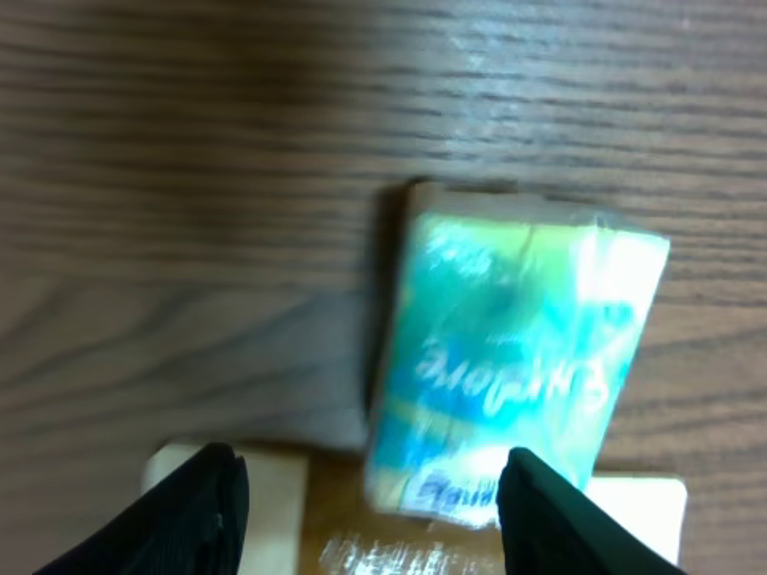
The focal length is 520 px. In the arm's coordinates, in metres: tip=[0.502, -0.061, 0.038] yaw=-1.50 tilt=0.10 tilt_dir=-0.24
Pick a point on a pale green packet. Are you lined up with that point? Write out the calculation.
Pale green packet: at (529, 270)
Spot straight below the gripper: (357, 359)
Gap right in the image ~ 0.034 m
Gap up in the image ~ 0.032 m
Image right, in the arm's axes = (cos(yaw), sin(yaw)) = (cos(-1.50), sin(-1.50)) = (0.071, -0.997)
Image up, in the arm's axes = (-sin(yaw), cos(yaw)) = (0.997, 0.071)
Move = gap right * image right + gap up * image up = 0.034 * (0.071, -0.997) + 0.032 * (0.997, 0.071) = (0.034, -0.032) m
New position = tip + move = (0.502, -0.061) + (0.034, -0.032) = (0.536, -0.093) m
Length of the move = sqrt(0.034**2 + (-0.032)**2) = 0.047 m
Lined up (within 0.02 m)? 0.047 >= 0.02, so no
